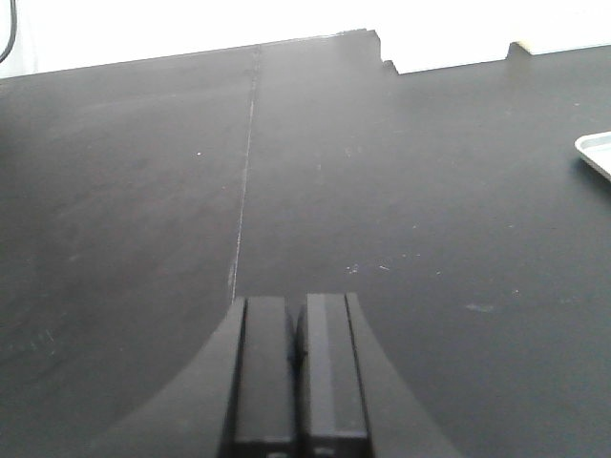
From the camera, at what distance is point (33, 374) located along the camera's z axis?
28.6cm

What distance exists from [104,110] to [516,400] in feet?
1.887

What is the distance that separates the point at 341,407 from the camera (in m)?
0.077

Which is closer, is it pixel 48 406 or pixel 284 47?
pixel 48 406

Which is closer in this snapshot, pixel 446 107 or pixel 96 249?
pixel 96 249

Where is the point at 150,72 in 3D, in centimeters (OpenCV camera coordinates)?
(-22.4, -21.1, 72.8)

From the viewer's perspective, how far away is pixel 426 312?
0.283 metres

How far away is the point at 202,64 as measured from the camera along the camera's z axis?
0.724 m

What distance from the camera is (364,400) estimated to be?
0.078m

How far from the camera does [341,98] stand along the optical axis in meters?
0.547

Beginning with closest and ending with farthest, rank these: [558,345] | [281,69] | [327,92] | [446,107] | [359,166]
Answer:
[558,345], [359,166], [446,107], [327,92], [281,69]

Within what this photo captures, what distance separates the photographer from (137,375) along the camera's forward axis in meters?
0.275

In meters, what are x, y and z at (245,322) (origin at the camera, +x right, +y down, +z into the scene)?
(-0.011, 0.025, 0.102)

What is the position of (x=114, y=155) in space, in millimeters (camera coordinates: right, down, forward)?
(-197, -58, 511)

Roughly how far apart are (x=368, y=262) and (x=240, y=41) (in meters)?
0.555

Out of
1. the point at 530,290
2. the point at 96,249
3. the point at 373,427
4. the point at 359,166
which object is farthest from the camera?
the point at 359,166

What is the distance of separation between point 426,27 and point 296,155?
0.222m

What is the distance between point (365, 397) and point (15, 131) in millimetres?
657

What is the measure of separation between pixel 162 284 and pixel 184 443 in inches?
11.06

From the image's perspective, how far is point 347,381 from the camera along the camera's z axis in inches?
3.28

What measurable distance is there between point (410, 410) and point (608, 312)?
0.250 meters

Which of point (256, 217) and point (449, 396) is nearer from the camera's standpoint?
point (449, 396)

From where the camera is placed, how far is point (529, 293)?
0.933 ft
